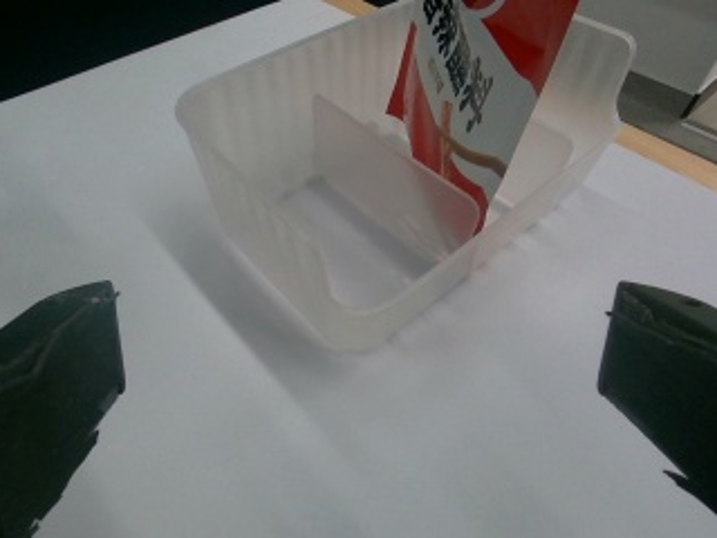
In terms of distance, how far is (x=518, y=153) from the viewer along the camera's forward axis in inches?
12.15

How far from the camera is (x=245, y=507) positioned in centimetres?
20.7

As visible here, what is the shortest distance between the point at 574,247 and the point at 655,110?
1568mm

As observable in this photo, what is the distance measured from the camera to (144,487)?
209 mm

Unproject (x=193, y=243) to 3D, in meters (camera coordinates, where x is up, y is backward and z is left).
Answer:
(0.016, -0.298, 0.103)

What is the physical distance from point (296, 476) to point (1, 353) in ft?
0.588

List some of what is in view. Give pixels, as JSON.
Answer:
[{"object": "clear plastic bin", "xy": [370, 207]}]

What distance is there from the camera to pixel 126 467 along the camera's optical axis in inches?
8.40

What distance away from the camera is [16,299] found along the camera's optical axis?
26.6 centimetres

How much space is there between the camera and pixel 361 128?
0.902 feet

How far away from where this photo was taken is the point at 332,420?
233mm

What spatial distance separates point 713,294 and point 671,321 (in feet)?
0.871

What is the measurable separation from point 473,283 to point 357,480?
130 millimetres

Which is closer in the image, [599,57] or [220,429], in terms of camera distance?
[220,429]

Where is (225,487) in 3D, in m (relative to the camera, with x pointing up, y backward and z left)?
(-0.097, -0.212, 0.059)

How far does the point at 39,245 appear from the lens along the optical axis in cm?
29.2

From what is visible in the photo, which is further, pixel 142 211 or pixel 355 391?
pixel 142 211
